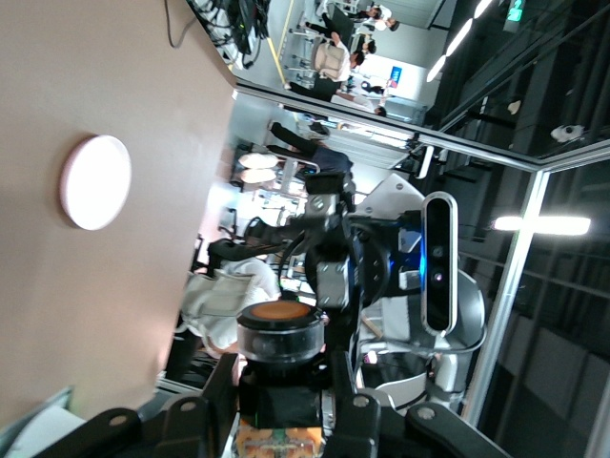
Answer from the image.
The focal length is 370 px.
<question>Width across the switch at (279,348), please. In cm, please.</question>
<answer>About 3.6 centimetres</answer>
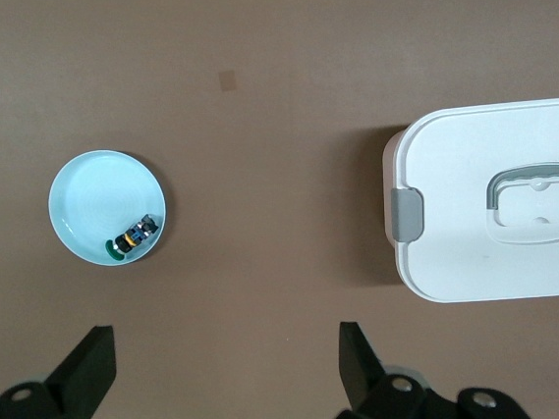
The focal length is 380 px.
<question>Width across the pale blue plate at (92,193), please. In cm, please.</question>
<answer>About 18.8 centimetres</answer>
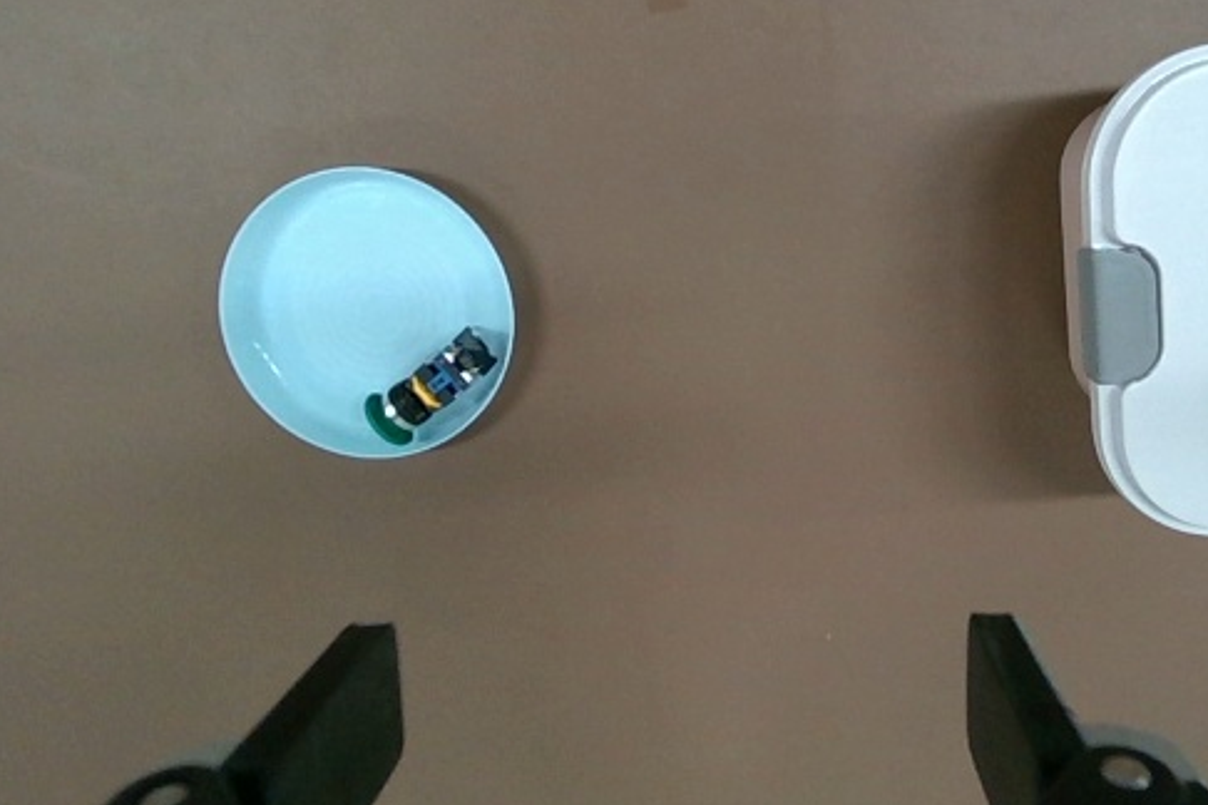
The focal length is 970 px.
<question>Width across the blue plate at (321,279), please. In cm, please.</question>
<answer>About 18.5 centimetres</answer>
